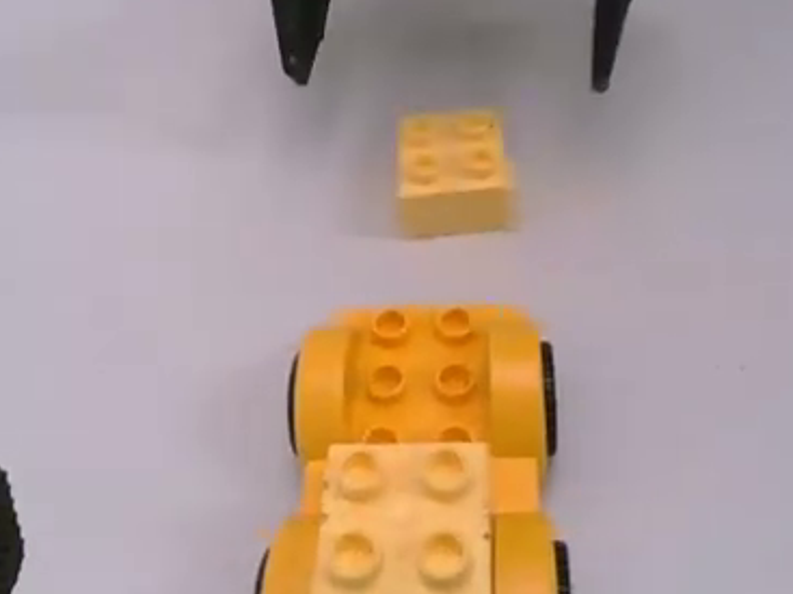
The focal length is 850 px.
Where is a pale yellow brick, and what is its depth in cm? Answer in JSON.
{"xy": [400, 582], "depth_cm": 14.9}
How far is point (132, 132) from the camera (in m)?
0.307
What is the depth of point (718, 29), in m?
0.313
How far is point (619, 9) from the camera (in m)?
0.231
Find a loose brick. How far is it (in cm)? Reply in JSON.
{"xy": [452, 176], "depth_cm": 24.8}
